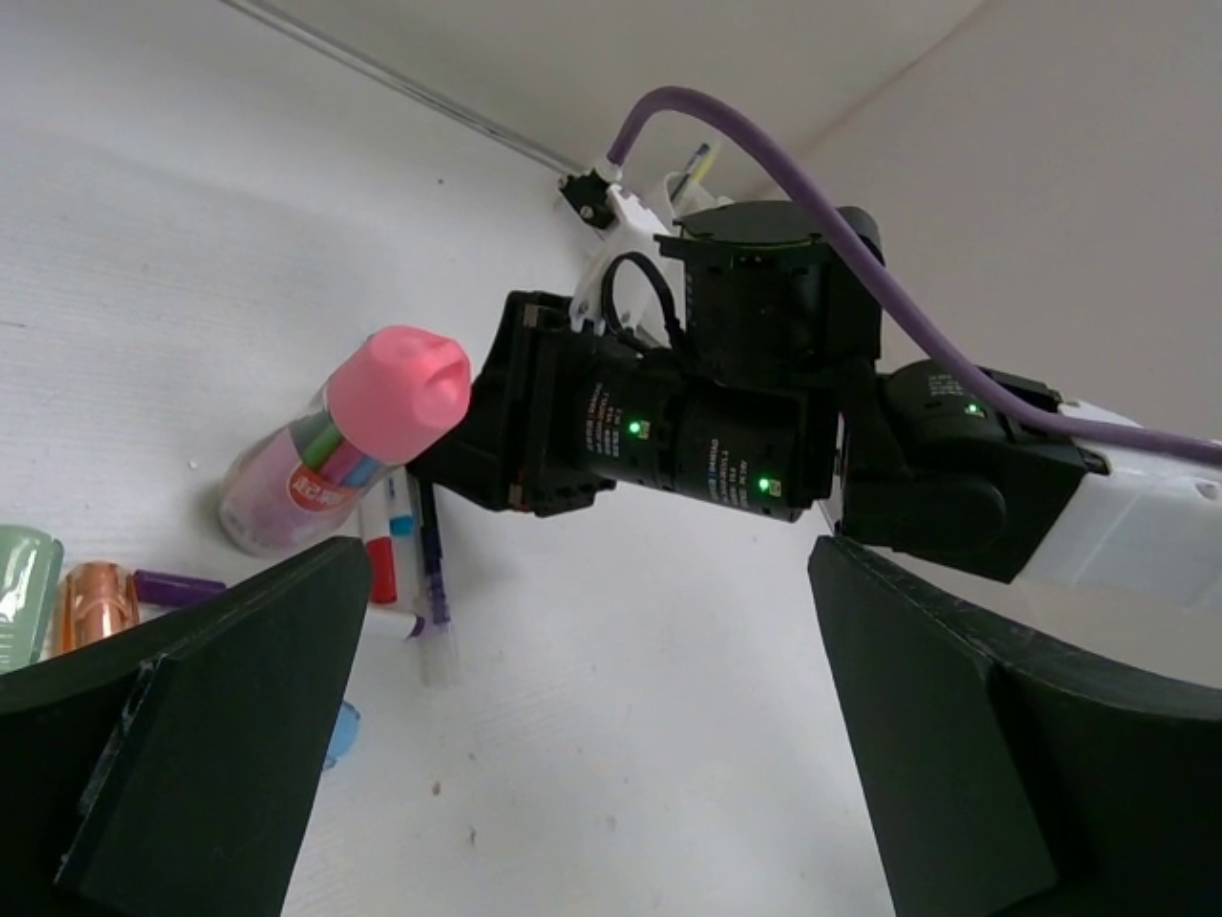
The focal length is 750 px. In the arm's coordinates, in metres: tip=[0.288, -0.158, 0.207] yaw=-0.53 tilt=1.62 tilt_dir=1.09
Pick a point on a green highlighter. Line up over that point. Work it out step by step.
Green highlighter: pixel (31, 554)
Where the gripper would land: (193, 798)
Offset right in the picture ~ -0.078 m
Offset up in the picture ~ 0.052 m
Picture right, in the arm's axes = (cos(yaw), sin(yaw)) = (cos(-0.53), sin(-0.53)) = (0.863, -0.506)
Picture up, in the arm's axes = (-sin(yaw), cos(yaw)) = (0.506, 0.863)
Move = offset right * picture right + offset up * picture up = -0.078 * (0.863, -0.506) + 0.052 * (0.506, 0.863) = (-0.041, 0.084) m
Target = tip + move = (0.288, -0.158) + (-0.041, 0.084) = (0.247, -0.074) m
Length of the move = sqrt((-0.041)**2 + 0.084**2) = 0.093 m
Lined up before moving (within 0.02 m)? 0.093 >= 0.02, so no
